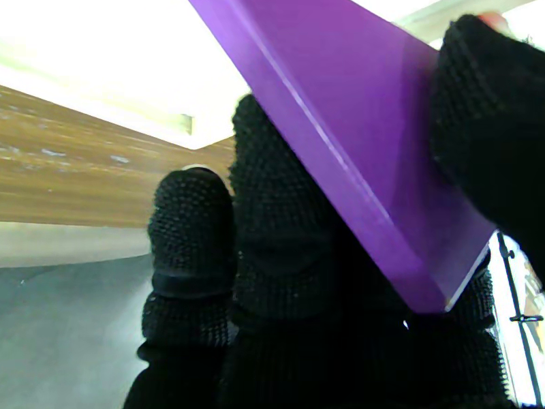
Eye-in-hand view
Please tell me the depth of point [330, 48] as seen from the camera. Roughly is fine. I'd estimate 8 cm.
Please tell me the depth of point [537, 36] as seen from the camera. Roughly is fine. I'd estimate 12 cm.
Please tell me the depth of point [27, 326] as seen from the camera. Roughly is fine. I'd estimate 32 cm.
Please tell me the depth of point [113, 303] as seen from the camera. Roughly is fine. I'd estimate 37 cm.
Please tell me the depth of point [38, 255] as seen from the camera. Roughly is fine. I'd estimate 34 cm.
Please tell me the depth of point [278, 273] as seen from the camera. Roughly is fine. I'd estimate 8 cm.
